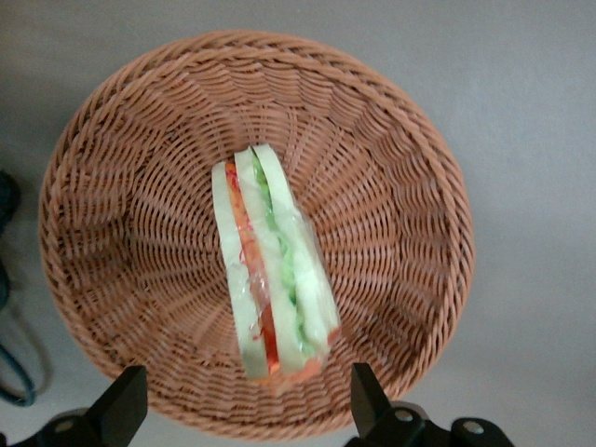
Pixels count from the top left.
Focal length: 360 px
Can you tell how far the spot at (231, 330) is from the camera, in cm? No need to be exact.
30
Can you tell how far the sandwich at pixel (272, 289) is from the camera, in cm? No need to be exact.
19
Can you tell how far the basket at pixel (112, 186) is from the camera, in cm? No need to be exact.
26
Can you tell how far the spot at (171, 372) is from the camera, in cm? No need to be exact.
29
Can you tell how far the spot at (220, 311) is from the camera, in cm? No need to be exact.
30
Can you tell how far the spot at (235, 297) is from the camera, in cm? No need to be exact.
19
